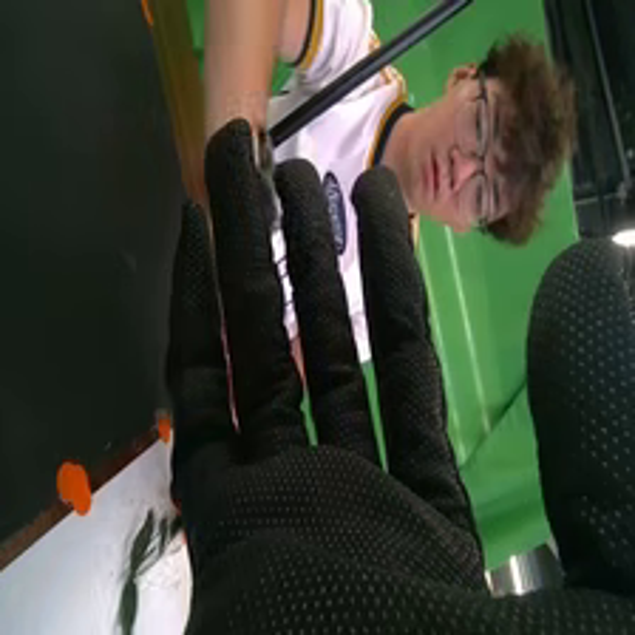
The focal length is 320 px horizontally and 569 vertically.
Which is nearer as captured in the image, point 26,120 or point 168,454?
point 26,120

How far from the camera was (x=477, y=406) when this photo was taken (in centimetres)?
144.3

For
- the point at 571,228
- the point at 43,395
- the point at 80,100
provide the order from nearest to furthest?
the point at 43,395 < the point at 80,100 < the point at 571,228

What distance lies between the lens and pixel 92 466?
0.210m

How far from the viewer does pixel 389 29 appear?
1.414 m

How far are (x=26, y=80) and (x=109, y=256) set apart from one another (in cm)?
8.0

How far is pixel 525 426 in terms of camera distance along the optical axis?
4.715 ft

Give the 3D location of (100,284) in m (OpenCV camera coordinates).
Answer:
(-0.168, -0.013, 0.243)

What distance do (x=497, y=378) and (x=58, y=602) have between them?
5.207 feet

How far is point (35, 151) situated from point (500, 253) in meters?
1.574

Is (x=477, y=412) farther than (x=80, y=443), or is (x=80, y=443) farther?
(x=477, y=412)

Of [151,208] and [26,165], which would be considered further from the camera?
[151,208]

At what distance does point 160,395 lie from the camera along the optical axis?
284mm

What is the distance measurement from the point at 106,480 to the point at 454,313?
1.451 metres

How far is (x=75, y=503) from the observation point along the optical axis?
0.637 ft

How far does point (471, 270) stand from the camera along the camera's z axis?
144.5cm

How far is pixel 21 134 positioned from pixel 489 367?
158.1 centimetres

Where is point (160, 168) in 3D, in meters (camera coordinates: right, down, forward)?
(-0.178, -0.092, 0.354)

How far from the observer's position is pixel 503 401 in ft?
4.747

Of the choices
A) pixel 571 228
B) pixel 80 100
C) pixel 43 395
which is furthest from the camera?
pixel 571 228

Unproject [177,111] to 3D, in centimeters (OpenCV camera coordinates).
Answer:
(-18.9, -15.1, 42.0)

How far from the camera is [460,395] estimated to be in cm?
144.8

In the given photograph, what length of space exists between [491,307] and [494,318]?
31mm
